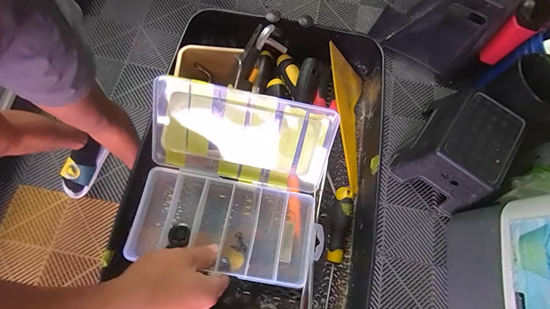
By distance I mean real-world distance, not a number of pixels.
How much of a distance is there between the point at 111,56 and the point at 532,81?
1.629 meters

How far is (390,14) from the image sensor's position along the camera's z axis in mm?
1212

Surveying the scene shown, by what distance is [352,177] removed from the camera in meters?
0.425

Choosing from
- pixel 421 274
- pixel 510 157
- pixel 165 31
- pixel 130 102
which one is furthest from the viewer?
pixel 165 31

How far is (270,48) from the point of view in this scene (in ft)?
1.574

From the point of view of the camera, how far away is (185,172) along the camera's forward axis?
34.1 cm

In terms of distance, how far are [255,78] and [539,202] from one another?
84.9 cm

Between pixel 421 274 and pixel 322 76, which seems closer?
pixel 322 76

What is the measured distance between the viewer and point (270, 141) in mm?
331

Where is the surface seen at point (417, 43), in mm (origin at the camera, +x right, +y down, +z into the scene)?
(608, -473, 1222)

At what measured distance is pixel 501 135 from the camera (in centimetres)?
98.0

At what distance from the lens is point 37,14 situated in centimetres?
42.1

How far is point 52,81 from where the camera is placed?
1.633 feet

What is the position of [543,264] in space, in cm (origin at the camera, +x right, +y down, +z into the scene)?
(64.7, 26.5, 69.2)

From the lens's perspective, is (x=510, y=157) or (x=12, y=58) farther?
(x=510, y=157)

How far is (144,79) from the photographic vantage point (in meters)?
1.222

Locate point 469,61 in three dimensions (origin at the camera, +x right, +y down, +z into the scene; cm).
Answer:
(79.3, -37.8, 116.7)

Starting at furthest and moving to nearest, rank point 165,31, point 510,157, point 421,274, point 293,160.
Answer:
point 165,31 → point 421,274 → point 510,157 → point 293,160

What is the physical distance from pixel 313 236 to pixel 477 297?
36.81 inches

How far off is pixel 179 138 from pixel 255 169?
0.319 ft

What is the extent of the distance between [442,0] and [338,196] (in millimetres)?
1030

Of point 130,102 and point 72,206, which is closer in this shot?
point 72,206

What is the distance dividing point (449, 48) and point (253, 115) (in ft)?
3.914
